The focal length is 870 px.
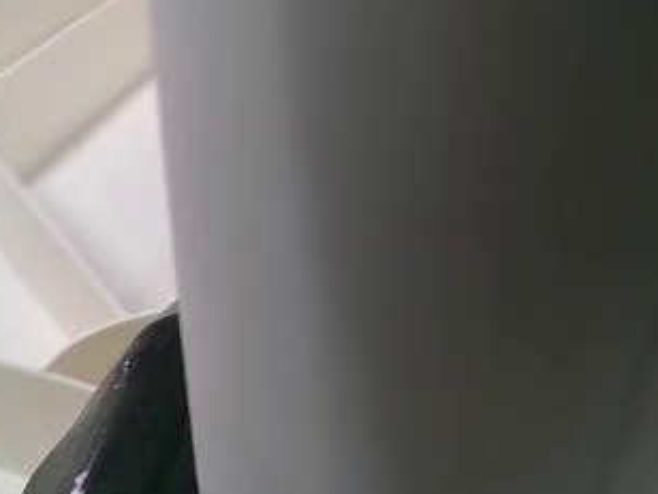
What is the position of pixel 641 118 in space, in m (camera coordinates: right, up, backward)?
(0.016, 0.007, -0.044)

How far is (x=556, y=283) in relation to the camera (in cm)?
4.8

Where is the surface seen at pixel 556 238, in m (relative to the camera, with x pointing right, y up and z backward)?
(0.013, 0.001, -0.047)

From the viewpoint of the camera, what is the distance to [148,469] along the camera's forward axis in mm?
61

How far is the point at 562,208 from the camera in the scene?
4.6 cm

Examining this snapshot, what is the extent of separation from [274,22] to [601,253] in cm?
2.2

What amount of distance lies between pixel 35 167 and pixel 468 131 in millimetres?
188

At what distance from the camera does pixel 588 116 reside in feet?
0.143

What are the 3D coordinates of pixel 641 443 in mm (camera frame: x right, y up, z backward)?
(20, -12, -54)

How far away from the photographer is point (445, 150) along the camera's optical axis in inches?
1.80

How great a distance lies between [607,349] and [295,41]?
2.5cm

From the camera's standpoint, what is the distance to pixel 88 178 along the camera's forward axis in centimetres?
21.2

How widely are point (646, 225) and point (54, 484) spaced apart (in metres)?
0.043

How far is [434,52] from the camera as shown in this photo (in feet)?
0.143

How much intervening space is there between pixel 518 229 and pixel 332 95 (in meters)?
0.013

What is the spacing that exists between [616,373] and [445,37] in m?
0.023

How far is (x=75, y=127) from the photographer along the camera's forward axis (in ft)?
0.759

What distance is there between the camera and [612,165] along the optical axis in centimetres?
4.5
